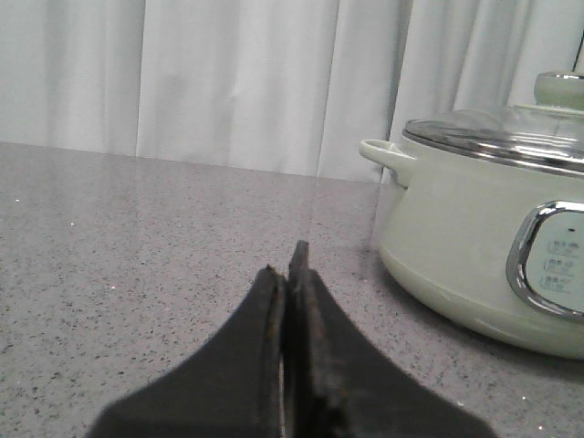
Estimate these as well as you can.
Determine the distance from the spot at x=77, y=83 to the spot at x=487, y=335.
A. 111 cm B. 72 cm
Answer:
B.
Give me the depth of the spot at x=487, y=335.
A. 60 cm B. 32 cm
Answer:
B.
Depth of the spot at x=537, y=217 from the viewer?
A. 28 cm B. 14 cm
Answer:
A.
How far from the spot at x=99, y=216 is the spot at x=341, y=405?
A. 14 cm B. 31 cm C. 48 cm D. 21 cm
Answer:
C.
